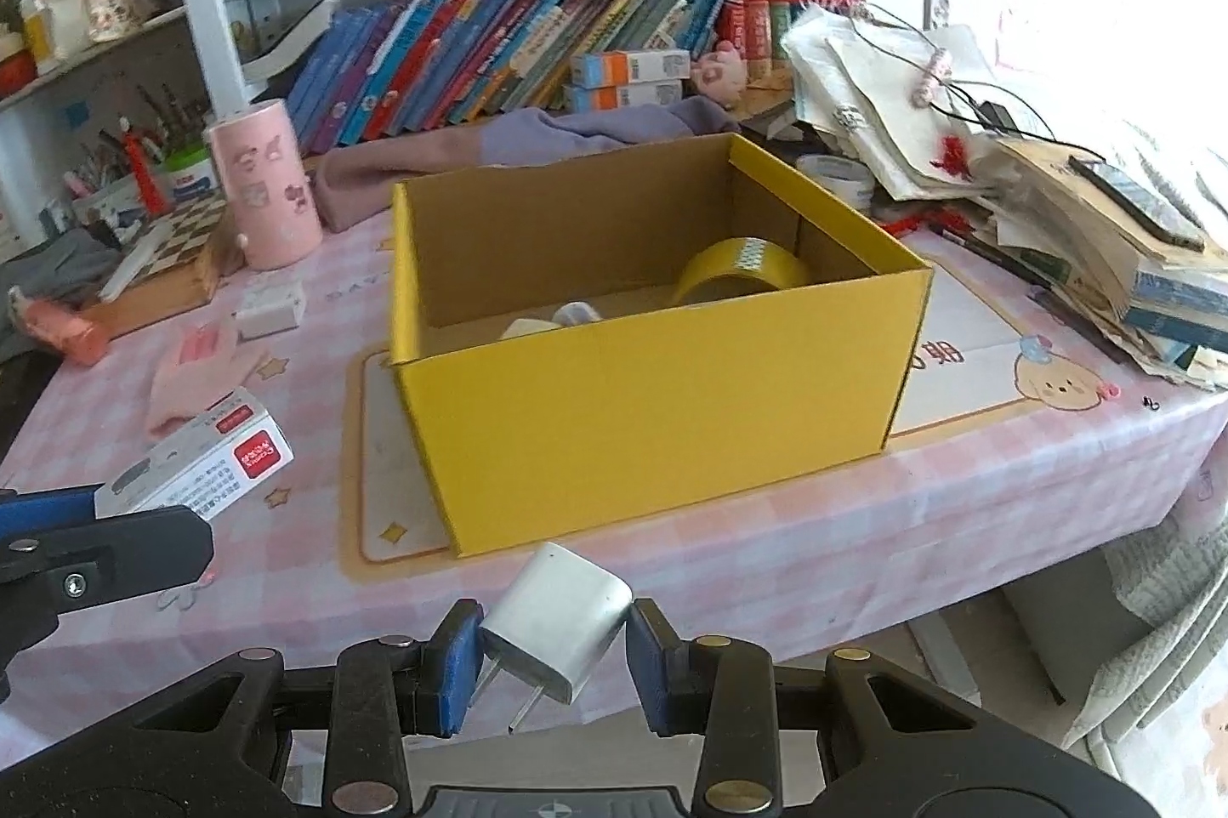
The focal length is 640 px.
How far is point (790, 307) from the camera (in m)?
0.240
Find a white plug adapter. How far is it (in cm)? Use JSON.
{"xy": [559, 627], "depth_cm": 12.7}
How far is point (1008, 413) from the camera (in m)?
0.339
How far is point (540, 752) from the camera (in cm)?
94.1
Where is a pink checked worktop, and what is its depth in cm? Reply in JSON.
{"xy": [1040, 481], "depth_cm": 32.7}
